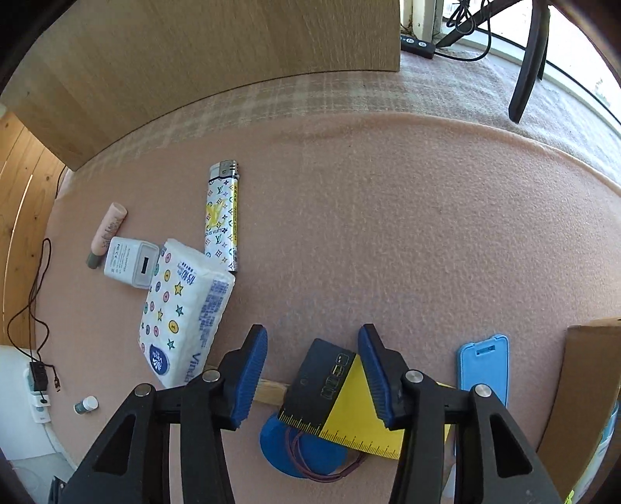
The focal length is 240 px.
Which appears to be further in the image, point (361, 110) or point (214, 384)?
point (361, 110)

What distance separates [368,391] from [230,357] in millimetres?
69

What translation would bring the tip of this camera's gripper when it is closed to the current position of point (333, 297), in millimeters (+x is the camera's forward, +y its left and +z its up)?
(1, -11, 21)

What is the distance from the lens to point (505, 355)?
0.10m

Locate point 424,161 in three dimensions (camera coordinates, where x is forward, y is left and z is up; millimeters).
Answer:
(134, -74, 71)

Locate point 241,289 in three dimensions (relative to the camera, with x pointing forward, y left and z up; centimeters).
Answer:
(14.1, 4.2, -1.2)

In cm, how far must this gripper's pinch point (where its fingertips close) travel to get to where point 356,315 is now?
2.6

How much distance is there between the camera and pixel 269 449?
0.11m

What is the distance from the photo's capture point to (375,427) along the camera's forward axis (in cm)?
10.0

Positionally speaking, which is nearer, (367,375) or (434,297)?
(367,375)

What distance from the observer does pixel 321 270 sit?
0.440ft

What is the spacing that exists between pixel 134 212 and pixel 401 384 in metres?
0.25

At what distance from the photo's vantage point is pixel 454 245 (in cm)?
12.2

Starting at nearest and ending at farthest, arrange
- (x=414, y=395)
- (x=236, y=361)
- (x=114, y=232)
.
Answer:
(x=414, y=395) → (x=236, y=361) → (x=114, y=232)

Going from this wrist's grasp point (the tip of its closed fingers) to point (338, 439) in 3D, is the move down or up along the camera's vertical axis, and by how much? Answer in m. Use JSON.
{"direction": "down", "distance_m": 0.049}

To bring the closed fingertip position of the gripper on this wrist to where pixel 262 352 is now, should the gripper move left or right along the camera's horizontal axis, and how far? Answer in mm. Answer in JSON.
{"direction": "left", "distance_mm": 25}

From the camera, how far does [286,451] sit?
0.341 feet

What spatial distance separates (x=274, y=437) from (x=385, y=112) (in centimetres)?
22.7

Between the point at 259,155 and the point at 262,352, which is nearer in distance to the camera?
the point at 262,352

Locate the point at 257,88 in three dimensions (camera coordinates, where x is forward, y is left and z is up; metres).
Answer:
(0.179, 0.053, 0.175)

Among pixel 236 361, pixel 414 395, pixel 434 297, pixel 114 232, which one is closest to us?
pixel 414 395

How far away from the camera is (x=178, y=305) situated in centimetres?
10.4

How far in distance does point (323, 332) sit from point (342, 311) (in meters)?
0.02

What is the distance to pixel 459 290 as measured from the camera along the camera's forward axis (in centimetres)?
11.7

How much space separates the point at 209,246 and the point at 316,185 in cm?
7.8

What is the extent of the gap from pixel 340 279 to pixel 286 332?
4.2 cm

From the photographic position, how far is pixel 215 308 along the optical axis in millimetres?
113
